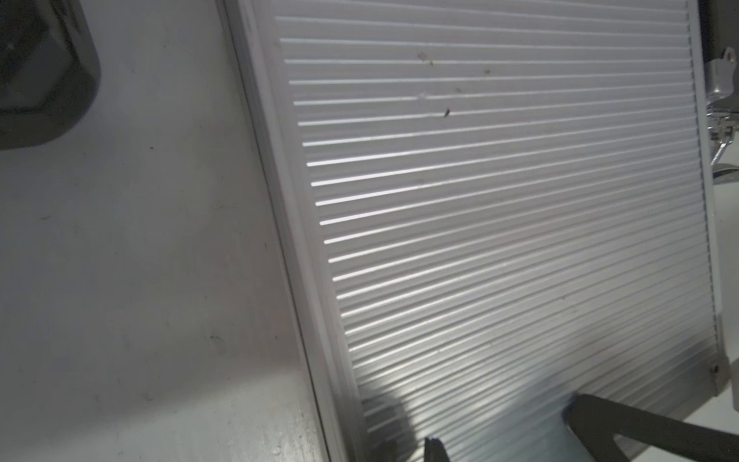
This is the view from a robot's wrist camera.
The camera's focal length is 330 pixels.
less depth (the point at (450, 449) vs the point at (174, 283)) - the point at (450, 449)
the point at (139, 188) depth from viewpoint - 5.2 inches
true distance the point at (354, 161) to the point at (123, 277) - 4.1 inches
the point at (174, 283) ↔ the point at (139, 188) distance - 1.5 inches
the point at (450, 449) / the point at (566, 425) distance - 1.9 inches
